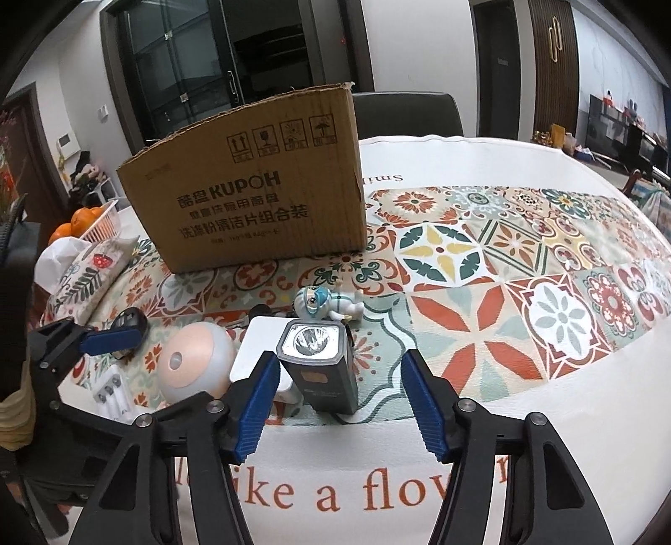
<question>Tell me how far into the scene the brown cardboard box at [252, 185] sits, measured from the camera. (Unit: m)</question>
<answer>0.185 m.</answer>
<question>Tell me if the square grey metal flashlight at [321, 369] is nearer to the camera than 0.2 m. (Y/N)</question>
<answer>Y.</answer>
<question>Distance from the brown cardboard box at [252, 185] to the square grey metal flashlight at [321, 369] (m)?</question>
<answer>0.156 m.</answer>
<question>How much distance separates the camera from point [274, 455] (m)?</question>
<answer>0.129 m.</answer>
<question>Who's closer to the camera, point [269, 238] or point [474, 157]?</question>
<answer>Point [269, 238].</answer>
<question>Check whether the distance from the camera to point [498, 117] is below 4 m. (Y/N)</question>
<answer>Y.</answer>
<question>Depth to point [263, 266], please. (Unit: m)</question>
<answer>0.251 m.</answer>
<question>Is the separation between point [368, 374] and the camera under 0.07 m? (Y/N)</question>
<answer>N.</answer>
